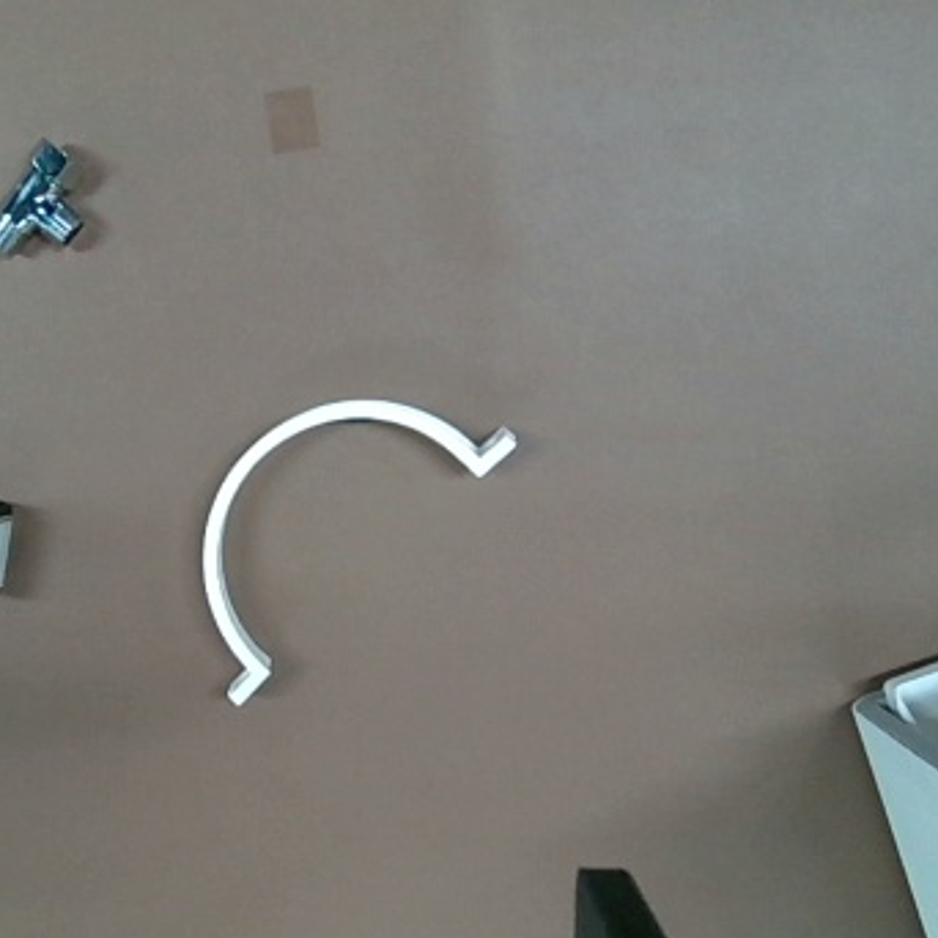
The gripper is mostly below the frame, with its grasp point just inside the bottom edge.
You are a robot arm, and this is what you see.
Q1. Approach-axis distance from fingertips to the white curved clip, please.
A1. 37.5 centimetres.

Q2. Relative to my fingertips, how far to the side is the white curved clip?
A2. Right: 8.3 centimetres.

Q3. In the hand cam, gripper up or down to aim squarely at the white curved clip?
A3. Up.

